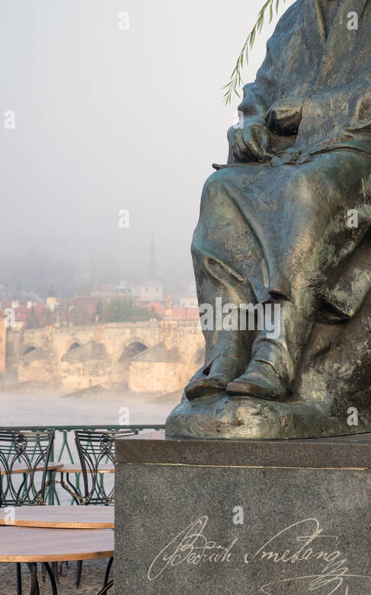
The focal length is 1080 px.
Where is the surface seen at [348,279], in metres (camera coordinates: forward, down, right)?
(3.18, -0.05, 0.48)

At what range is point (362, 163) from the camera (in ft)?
10.5

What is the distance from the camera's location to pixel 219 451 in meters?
2.62

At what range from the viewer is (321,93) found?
11.3 feet

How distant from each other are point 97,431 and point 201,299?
18.0ft

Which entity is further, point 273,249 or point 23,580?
point 23,580

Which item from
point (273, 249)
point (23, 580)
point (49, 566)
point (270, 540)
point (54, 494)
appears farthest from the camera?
point (54, 494)

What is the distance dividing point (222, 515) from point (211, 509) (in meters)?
0.03

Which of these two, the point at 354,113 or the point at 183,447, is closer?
the point at 183,447

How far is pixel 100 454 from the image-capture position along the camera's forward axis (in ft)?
25.7

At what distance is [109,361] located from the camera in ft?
118

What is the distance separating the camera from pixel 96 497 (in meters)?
7.69

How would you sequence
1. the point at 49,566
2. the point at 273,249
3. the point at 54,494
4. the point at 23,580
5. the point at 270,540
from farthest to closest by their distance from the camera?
the point at 54,494, the point at 23,580, the point at 49,566, the point at 273,249, the point at 270,540

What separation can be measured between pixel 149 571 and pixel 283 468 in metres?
0.43

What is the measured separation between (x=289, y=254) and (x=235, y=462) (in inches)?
26.7

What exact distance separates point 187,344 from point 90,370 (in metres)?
4.19

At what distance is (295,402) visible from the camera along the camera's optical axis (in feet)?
9.56

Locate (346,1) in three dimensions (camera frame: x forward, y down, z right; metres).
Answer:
(3.51, -0.96, 0.52)

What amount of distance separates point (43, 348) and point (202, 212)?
3319cm

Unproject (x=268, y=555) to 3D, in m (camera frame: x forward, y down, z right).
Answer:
(2.59, 0.63, 0.20)

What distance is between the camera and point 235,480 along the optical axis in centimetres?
261

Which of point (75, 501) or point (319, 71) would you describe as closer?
point (319, 71)

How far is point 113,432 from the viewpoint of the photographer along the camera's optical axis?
8487mm
